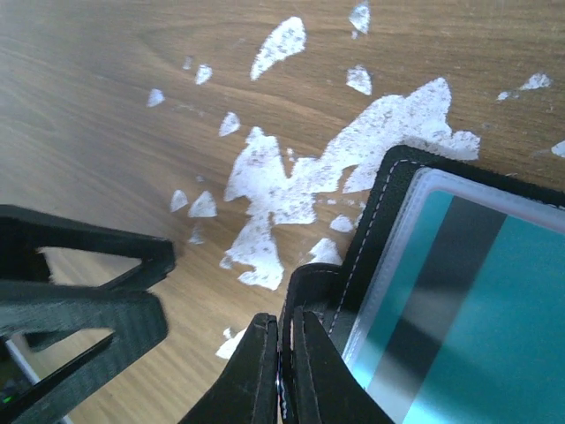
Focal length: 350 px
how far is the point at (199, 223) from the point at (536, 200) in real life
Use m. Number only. 0.125
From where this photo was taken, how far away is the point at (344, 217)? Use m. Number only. 0.118
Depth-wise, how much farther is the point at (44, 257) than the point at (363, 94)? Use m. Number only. 0.045
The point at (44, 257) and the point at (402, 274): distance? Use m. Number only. 0.155
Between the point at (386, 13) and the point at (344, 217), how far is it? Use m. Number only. 0.065
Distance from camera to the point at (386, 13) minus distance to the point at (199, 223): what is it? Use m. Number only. -0.053
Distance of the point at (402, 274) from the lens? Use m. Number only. 0.096
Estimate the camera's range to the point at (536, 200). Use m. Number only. 0.080
